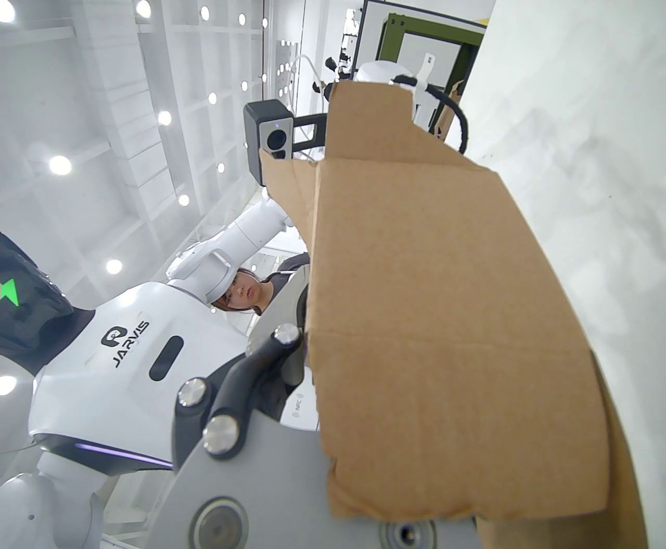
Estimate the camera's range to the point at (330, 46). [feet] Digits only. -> 17.9
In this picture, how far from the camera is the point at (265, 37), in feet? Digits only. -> 19.6
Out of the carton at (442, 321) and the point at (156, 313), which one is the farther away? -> point at (156, 313)
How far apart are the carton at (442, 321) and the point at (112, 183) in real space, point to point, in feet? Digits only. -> 17.7
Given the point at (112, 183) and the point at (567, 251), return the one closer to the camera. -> point at (567, 251)
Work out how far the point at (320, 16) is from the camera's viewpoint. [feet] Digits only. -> 17.6
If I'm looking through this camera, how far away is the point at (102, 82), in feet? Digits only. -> 10.6
